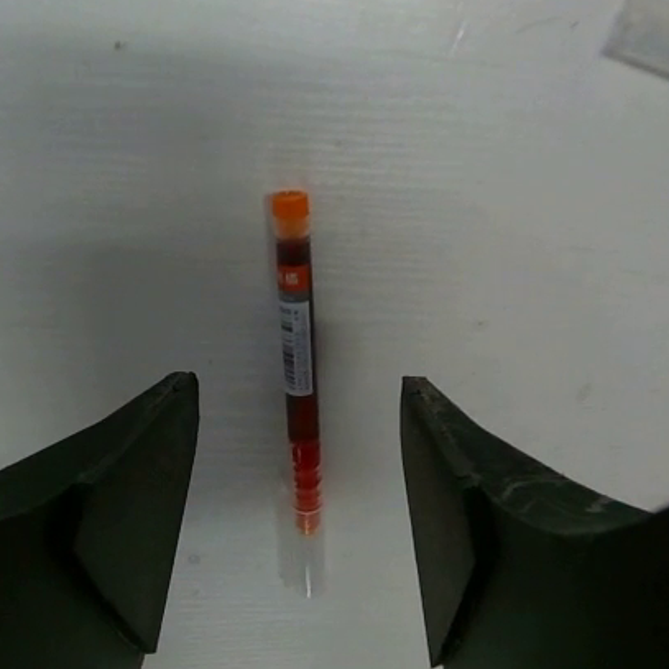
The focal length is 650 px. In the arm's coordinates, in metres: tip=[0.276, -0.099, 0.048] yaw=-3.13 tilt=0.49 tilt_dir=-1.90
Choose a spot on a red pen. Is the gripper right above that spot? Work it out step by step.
Red pen: pixel (290, 204)
Going straight down, the gripper lands at: (280, 327)
Gap right in the picture ≈ 0.003 m
Gap up in the picture ≈ 0.035 m
Picture right, in the arm's axes = (cos(yaw), sin(yaw)) = (cos(-3.13), sin(-3.13)) = (-1.000, -0.012)
Picture up, in the arm's axes = (-sin(yaw), cos(yaw)) = (0.012, -1.000)
Move = gap right * picture right + gap up * picture up = 0.003 * (-1.000, -0.012) + 0.035 * (0.012, -1.000) = (-0.003, -0.035) m
New position = tip + move = (0.276, -0.099) + (-0.003, -0.035) = (0.273, -0.134) m
Length of the move = sqrt((-0.003)^2 + (-0.035)^2) = 0.035 m
Lined up (within 0.02 m)? 0.035 >= 0.02, so no
